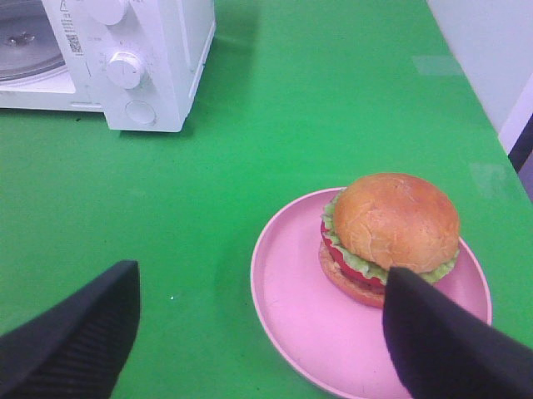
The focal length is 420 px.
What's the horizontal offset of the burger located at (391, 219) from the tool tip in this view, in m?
Roughly 0.109 m to the right for the burger located at (391, 219).
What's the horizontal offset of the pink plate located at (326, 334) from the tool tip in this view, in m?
Roughly 0.058 m to the right for the pink plate located at (326, 334).
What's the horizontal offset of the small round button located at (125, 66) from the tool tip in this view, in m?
Roughly 0.141 m to the left for the small round button located at (125, 66).
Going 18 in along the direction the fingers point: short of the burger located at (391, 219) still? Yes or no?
No.
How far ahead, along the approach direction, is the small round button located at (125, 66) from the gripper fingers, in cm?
Estimated 35.7 cm.
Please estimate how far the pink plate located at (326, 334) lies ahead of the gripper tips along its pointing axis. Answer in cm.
Estimated 20.3 cm.
